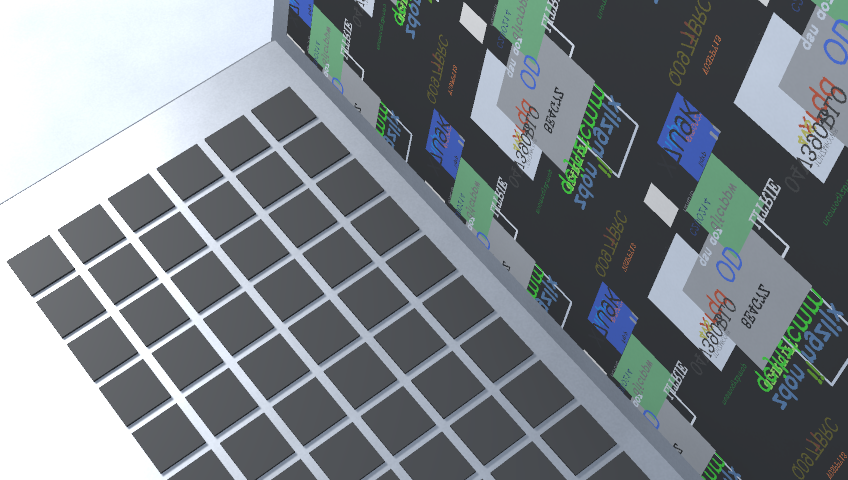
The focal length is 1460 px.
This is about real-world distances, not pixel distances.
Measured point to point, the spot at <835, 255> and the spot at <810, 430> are 0.056 meters apart.
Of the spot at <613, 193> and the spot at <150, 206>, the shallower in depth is the spot at <613, 193>.
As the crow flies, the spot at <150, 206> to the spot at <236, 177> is 0.030 meters.
